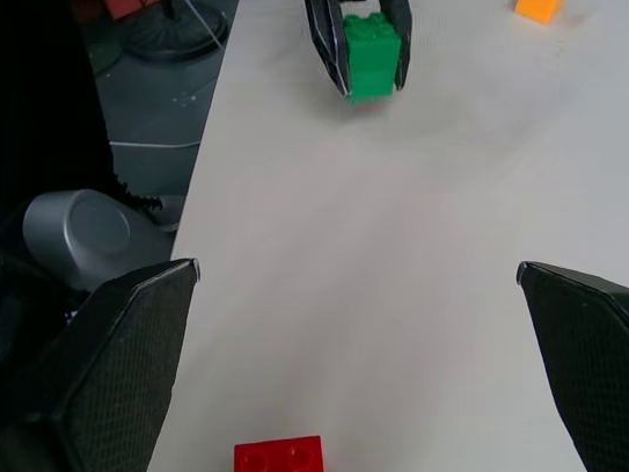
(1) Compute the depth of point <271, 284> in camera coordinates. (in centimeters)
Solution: Around 24.3cm.
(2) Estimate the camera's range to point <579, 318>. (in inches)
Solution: Around 3.0in.
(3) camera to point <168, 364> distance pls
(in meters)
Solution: Around 0.082m.
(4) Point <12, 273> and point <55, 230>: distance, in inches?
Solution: Around 2.4in.
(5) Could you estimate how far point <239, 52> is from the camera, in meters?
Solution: Around 0.398m.
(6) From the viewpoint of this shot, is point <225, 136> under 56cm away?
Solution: Yes.
